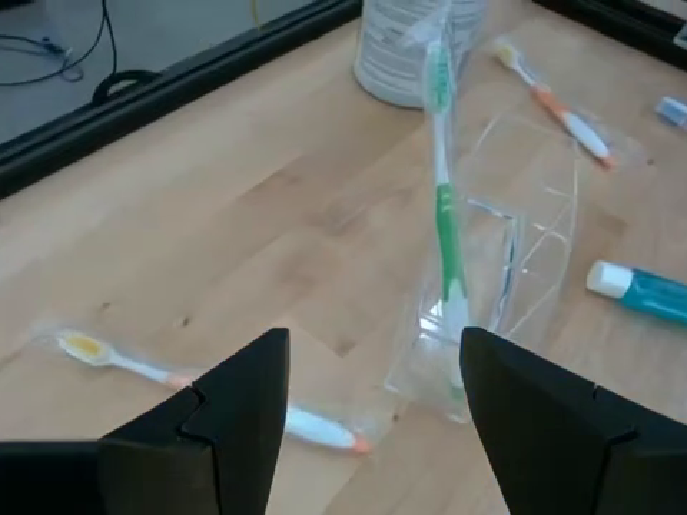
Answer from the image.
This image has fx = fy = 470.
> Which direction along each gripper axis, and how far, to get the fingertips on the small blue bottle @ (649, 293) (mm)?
It's 205 mm to the right, 71 mm down and 189 mm forward in the gripper's frame.
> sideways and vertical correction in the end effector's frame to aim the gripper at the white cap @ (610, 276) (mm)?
To center the white cap @ (610, 276) on the tool axis, the gripper moves 181 mm to the right and 62 mm down.
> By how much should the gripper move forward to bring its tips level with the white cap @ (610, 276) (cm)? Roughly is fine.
Close to 20 cm.
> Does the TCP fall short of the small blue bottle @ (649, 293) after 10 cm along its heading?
Yes
